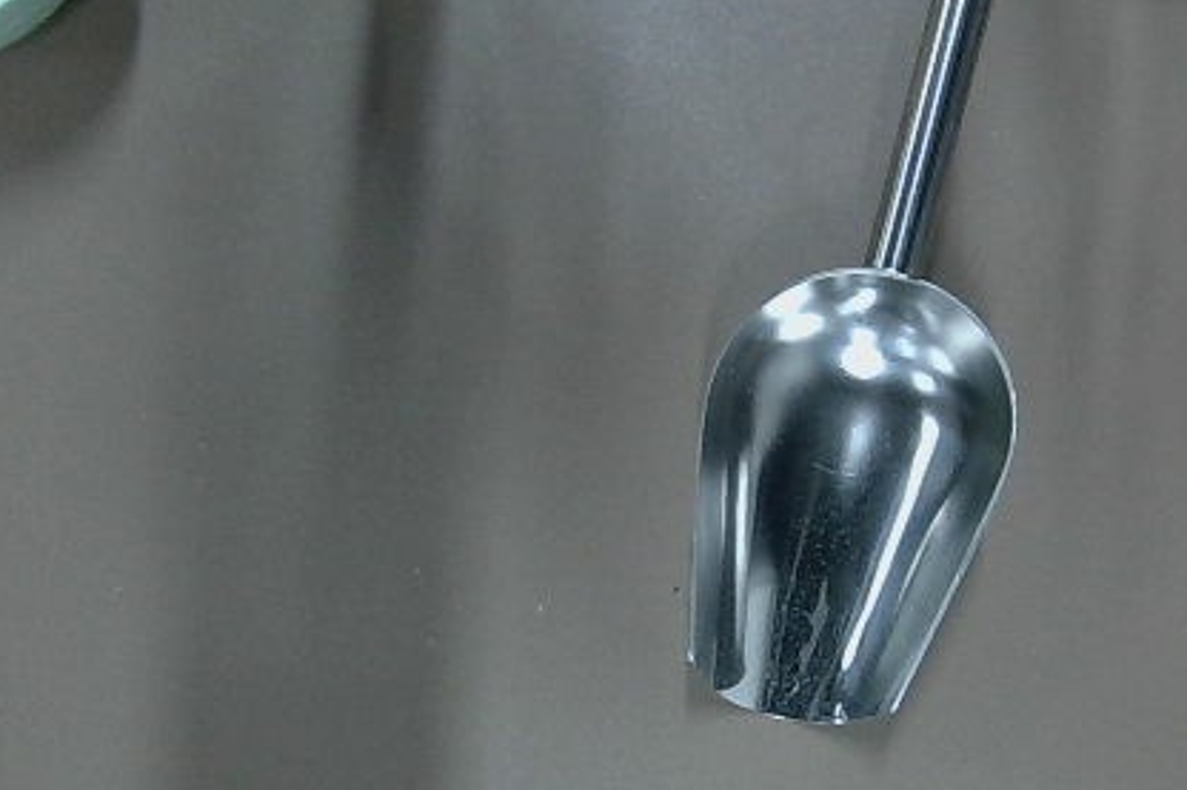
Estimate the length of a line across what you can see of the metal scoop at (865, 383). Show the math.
Real size: about 22.2 cm
Edge pixels: (810, 718), (924, 35)
Size in the image = sqrt((924 - 810)^2 + (718 - 35)^2) = 692 px
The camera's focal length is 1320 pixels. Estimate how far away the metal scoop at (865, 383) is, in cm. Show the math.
Distance from the camera = focal length * real size / size in the image = 1320 * 22.2 / 692 = 42.3 cm
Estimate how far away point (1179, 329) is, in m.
0.459
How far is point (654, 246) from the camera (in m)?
0.454
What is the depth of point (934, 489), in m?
0.426
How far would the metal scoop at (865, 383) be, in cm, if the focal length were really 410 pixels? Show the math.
Distance from the camera = focal length * real size / size in the image = 410 * 22.2 / 692 = 13.2 cm
